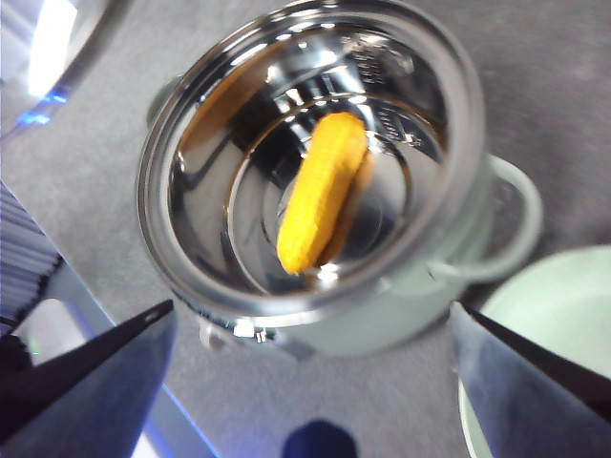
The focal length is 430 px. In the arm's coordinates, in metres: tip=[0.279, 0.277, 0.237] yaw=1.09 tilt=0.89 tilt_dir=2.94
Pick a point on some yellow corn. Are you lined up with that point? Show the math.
Yellow corn: pixel (320, 192)
Where the gripper would land if it went straight down: (405, 394)
Error right in the picture ≈ -0.038 m
Error up in the picture ≈ 0.127 m
Picture right, in the arm's axes = (cos(yaw), sin(yaw)) = (cos(1.09), sin(1.09)) = (0.462, 0.887)
Picture up, in the arm's axes = (-sin(yaw), cos(yaw)) = (-0.887, 0.462)
Move = error right * picture right + error up * picture up = -0.038 * (0.462, 0.887) + 0.127 * (-0.887, 0.462) = (-0.130, 0.025) m
Target = tip + move = (0.279, 0.277) + (-0.130, 0.025) = (0.149, 0.302) m
Length of the move = sqrt((-0.130)^2 + 0.025^2) = 0.132 m
Lined up (within 0.02 m)? 0.132 >= 0.02, so no
